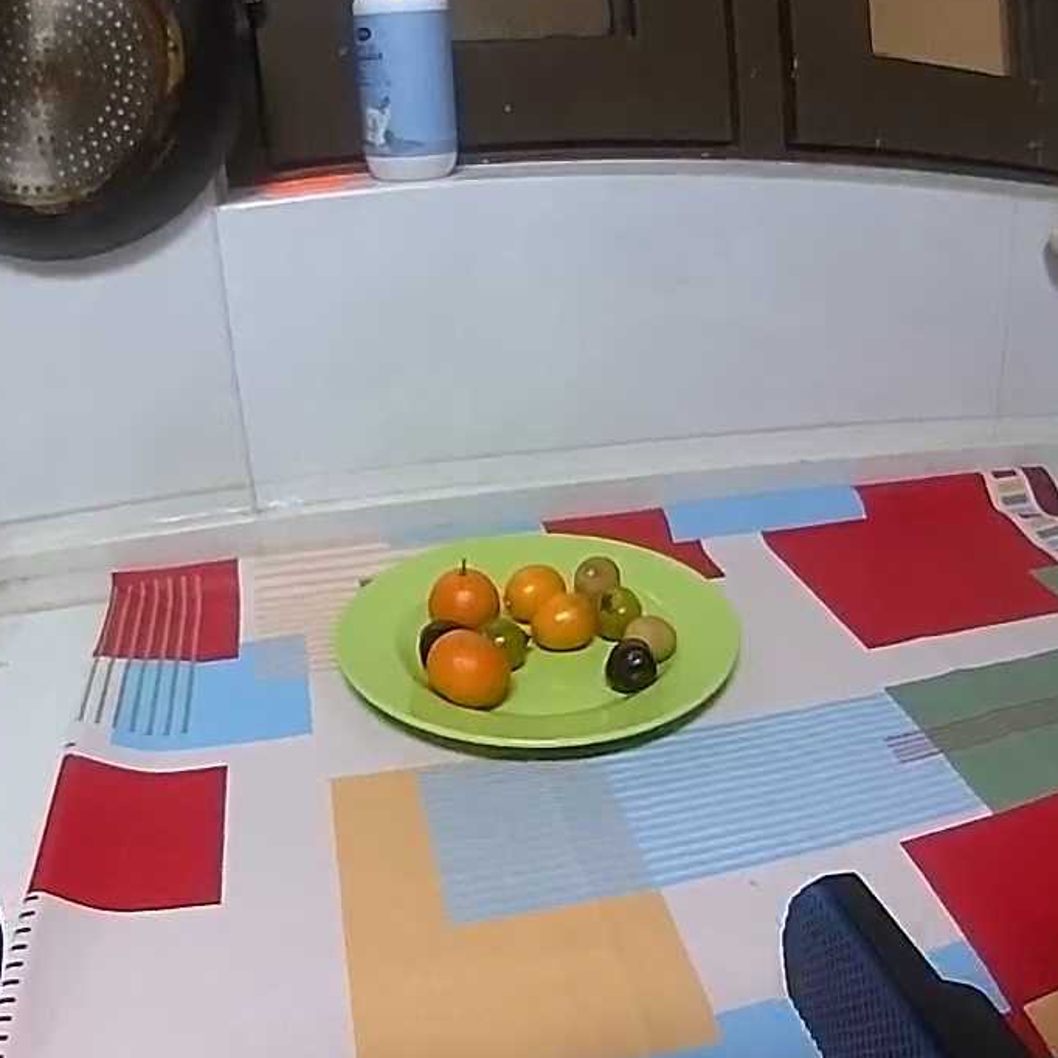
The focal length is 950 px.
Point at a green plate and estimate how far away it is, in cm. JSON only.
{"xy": [661, 698], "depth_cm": 44.8}
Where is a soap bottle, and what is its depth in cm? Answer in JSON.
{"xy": [405, 55], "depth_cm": 50.0}
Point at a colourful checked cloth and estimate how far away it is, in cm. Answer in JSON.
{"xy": [529, 1001], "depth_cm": 31.9}
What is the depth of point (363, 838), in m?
0.41
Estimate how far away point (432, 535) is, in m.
0.63
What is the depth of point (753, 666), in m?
0.49
